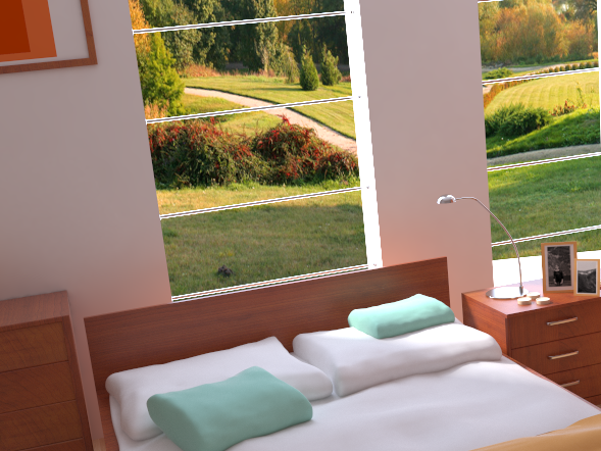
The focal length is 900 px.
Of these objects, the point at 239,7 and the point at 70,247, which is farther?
the point at 239,7

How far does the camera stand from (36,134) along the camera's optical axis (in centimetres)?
338

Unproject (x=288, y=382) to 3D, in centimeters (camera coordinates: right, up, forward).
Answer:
(-4, -51, 294)

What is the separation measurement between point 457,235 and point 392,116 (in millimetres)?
591

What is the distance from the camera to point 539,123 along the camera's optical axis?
5867 mm

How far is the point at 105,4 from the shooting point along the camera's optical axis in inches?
133

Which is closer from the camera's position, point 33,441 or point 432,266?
point 33,441

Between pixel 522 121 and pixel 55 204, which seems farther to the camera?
pixel 522 121

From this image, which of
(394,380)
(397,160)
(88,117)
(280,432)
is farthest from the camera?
(397,160)

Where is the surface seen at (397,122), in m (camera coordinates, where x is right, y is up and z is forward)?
(0.40, 0.42, 3.74)

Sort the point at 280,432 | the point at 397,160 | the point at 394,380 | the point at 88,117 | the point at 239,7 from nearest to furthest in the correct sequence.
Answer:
the point at 280,432
the point at 394,380
the point at 88,117
the point at 397,160
the point at 239,7

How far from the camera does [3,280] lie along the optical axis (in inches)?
134

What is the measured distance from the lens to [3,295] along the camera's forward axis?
3422 mm

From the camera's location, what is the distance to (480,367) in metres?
2.98

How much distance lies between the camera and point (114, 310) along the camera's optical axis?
3540mm

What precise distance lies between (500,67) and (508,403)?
11.5 feet

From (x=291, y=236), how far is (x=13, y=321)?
9.68 feet

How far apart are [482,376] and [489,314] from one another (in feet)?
1.50

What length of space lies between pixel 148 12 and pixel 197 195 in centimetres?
111

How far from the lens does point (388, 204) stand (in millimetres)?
3782

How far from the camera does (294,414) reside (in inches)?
106

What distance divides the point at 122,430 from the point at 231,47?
329 cm

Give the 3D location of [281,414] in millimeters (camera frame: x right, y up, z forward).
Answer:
(-58, -565, 2672)
